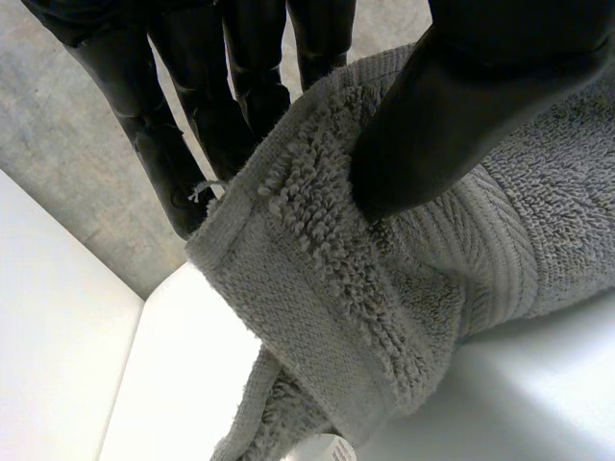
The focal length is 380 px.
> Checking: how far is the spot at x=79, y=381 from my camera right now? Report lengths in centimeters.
Roughly 42.5 cm
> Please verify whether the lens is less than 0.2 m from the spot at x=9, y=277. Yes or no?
No
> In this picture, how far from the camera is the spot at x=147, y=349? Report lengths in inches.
Roughly 20.1 in
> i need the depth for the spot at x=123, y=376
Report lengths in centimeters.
Roughly 48.6 cm
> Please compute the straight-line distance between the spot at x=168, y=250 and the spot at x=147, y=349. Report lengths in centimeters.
Roughly 20.6 cm
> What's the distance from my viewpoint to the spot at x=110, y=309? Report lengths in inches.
Roughly 22.1 in
